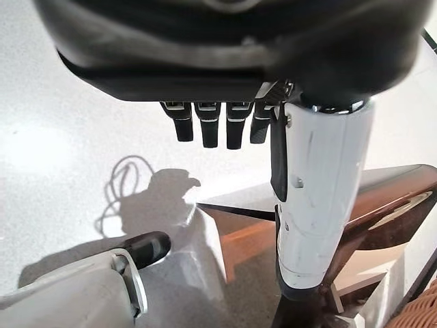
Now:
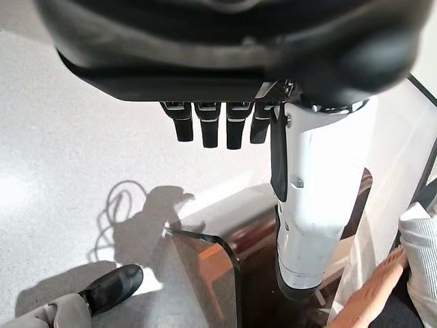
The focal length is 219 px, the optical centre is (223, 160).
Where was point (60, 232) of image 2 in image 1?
[99, 188]
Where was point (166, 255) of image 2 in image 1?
[194, 230]
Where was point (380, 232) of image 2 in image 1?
[415, 251]
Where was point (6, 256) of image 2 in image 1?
[48, 202]
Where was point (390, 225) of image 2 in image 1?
[427, 246]
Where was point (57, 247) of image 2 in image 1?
[94, 202]
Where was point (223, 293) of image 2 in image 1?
[244, 278]
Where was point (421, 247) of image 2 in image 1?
out of view
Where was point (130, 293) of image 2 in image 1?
[156, 259]
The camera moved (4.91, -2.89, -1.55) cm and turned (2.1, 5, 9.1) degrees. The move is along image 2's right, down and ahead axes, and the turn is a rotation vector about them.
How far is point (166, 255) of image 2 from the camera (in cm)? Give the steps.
Match in image 1: (194, 230)
Lens distortion: small
With the camera's turn undone = (194, 230) rotated by (-2.1, -5, -9.1) degrees = (186, 245)
Shift in x = 186 - 166 = 20 px
Pixels from centre = 186 - 223 = -37 px
Depth = (focal length * move right - pixels from centre * move ahead) / shift = (219 * 4.91 - (-37) * (-1.55)) / 20 = (1075.29 - 57.35) / 20 = 1017.94 / 20 = 50.9 cm
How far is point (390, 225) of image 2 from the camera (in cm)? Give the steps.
Match in image 1: (427, 246)
Lens distortion: small
With the camera's turn undone = (427, 246) rotated by (-2.1, -5, -9.1) degrees = (407, 219)
Shift in x = 407 - 390 = 17 px
Pixels from centre = 407 - 223 = 184 px
Depth = (focal length * move right - pixels from centre * move ahead) / shift = (219 * 4.91 - 184 * (-1.55)) / 17 = (1075.29 - (-285.2)) / 17 = 1360.49 / 17 = 80.0 cm
